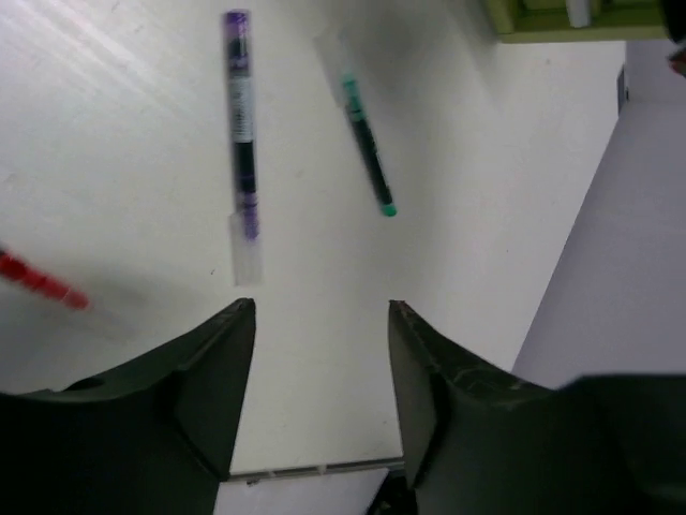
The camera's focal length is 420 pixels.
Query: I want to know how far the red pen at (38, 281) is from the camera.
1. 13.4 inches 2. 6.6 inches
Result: 2. 6.6 inches
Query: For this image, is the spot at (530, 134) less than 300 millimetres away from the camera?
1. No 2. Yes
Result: 1. No
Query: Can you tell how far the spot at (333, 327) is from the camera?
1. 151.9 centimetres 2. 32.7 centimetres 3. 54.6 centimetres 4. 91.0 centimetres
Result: 2. 32.7 centimetres
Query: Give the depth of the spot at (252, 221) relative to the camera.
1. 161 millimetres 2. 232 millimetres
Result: 2. 232 millimetres
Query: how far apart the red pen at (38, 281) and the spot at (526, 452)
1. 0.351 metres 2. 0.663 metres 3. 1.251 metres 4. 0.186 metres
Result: 4. 0.186 metres
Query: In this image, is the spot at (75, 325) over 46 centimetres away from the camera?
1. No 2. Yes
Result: 1. No
